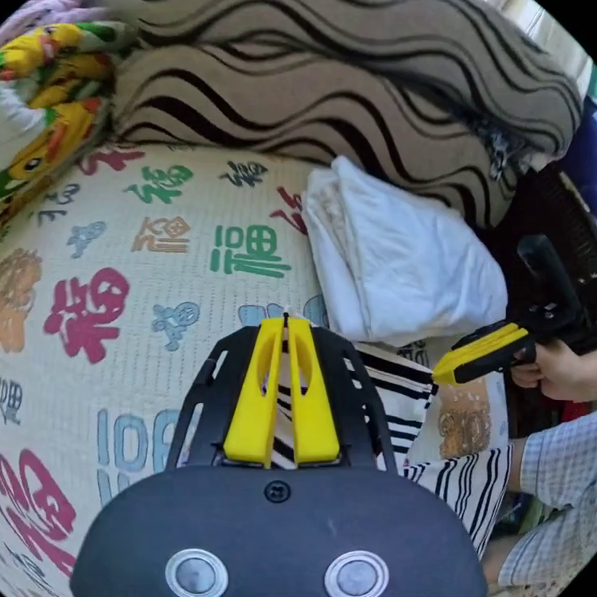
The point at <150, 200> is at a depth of 30 cm.
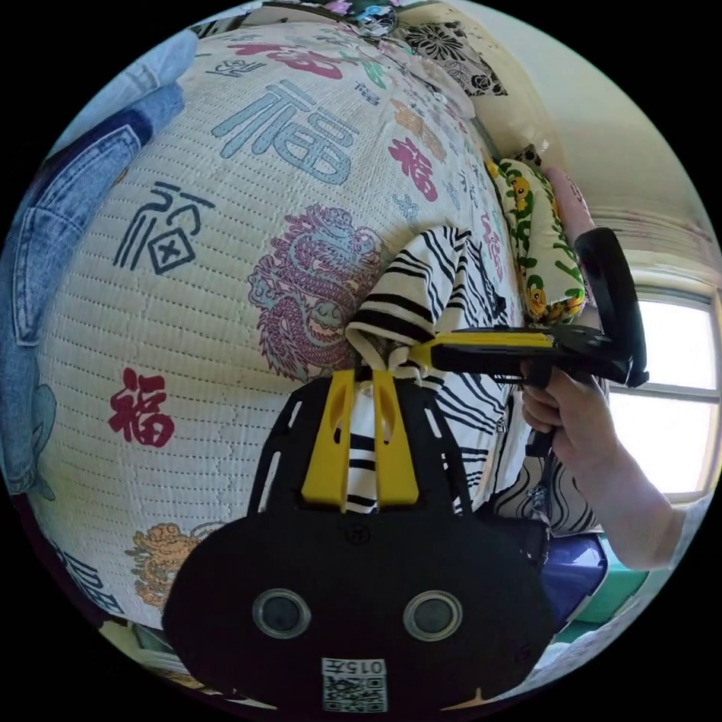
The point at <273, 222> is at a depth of 14 cm.
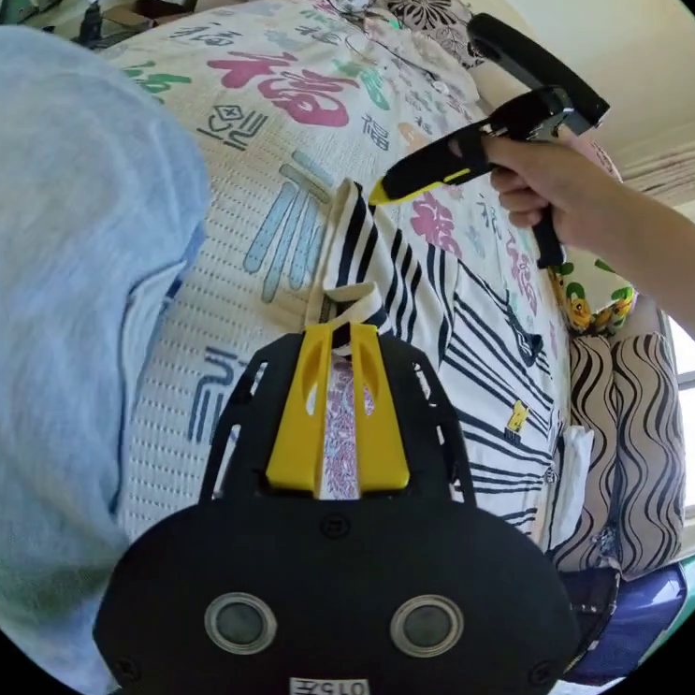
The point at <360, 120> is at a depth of 32 cm.
